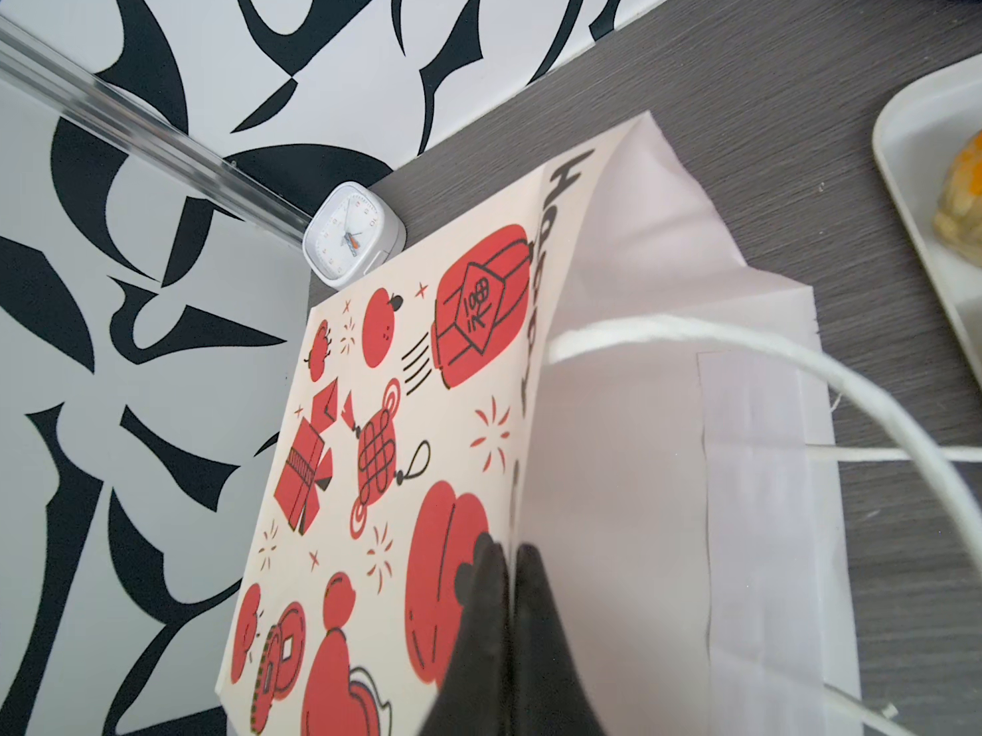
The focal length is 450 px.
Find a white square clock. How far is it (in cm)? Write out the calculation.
Location: (354, 236)
Opposite edges: (314, 272), (384, 203)
Span in pixels = sqrt((384 - 314)^2 + (272 - 203)^2) = 98 px
Actual span ≈ 9.7 cm
Distance = focal length * actual span / span in pixels = 450 * 9.7 / 98 = 44.5 cm
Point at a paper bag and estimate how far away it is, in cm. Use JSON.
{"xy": [443, 446], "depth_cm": 13.1}
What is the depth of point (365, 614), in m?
0.140
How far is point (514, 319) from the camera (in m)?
0.119
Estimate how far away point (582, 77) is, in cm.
39.6
